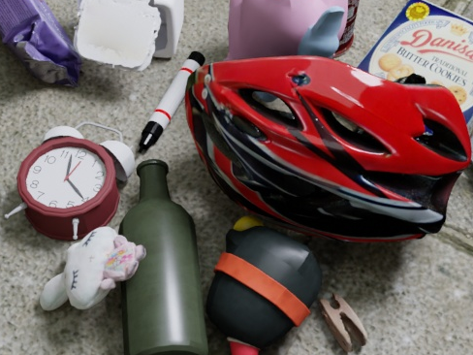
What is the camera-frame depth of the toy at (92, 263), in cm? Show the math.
Opposite edges: (41, 308), (128, 240)
Real size across the view ≈ 9.7 cm
Size in pixels = √((128 − 41)² + (308 − 240)²) = 110 px
Focal length ≈ 890 px
Depth = focal length × real size ÷ size in pixels = 890 × 9.7 ÷ 110 = 78.5 cm
